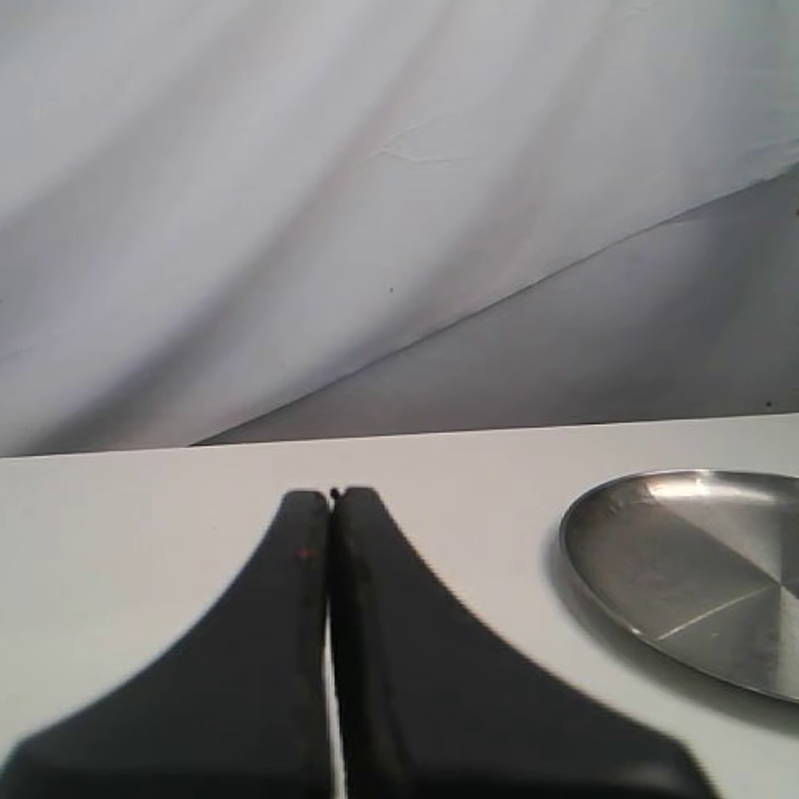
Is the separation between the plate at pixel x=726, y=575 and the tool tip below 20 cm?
No
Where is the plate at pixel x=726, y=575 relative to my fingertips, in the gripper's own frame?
19.5 cm to the right; 16.7 cm down; 24.1 cm forward
